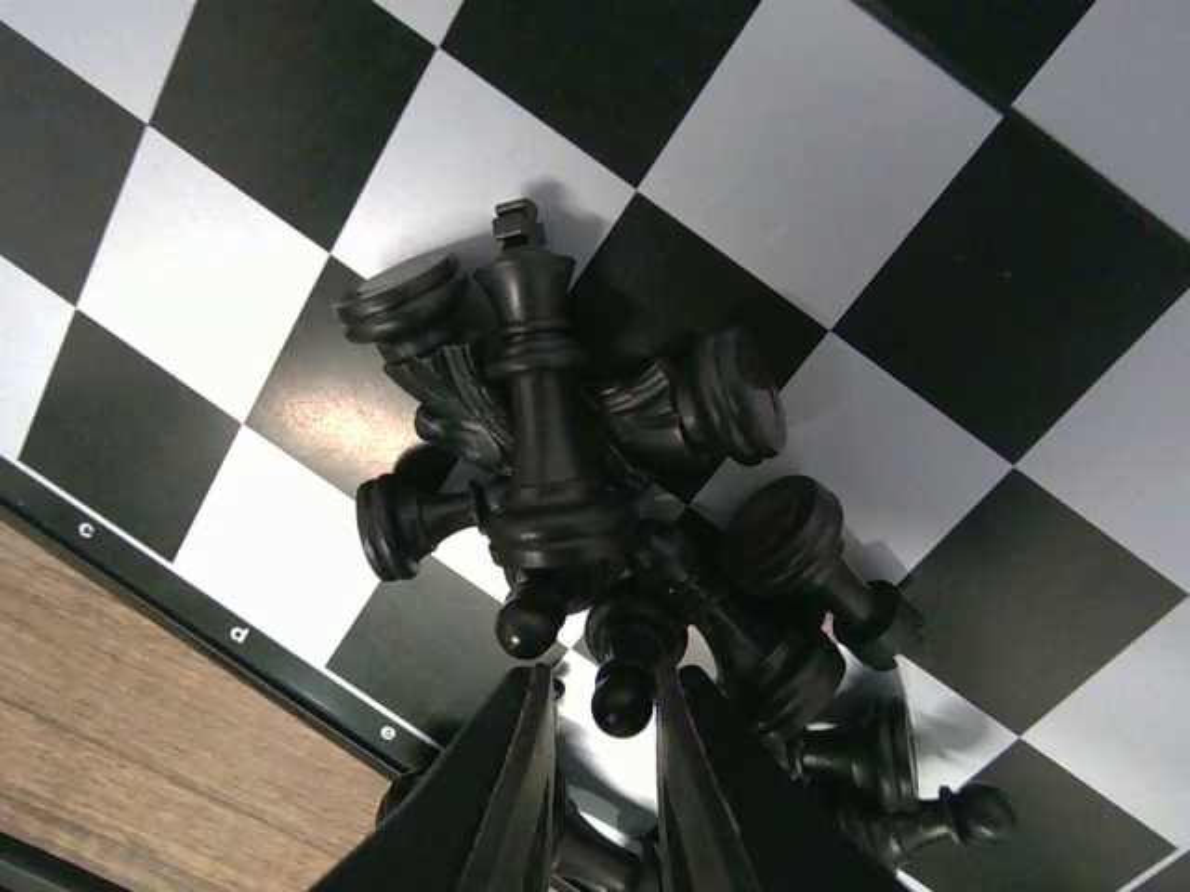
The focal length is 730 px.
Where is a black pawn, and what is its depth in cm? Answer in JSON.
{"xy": [783, 543], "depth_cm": 9.4}
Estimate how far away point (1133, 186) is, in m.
0.09
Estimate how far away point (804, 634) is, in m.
0.10
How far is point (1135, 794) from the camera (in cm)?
11.1
